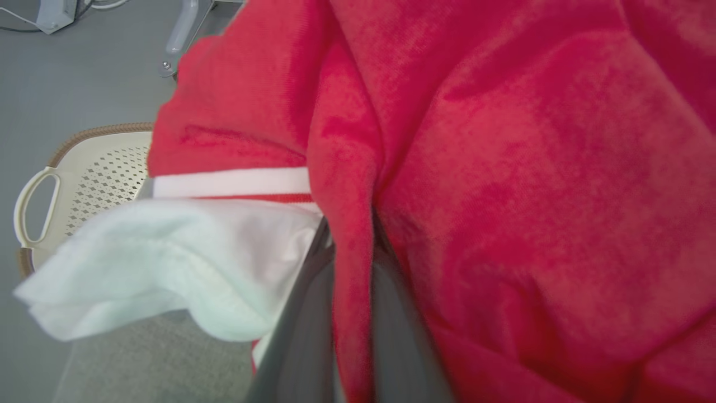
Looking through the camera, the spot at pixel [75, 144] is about 42.9 cm away.
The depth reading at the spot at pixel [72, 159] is 43.5 cm.
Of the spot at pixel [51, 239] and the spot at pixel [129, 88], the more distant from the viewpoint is the spot at pixel [129, 88].
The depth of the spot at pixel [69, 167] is 42.9 cm.
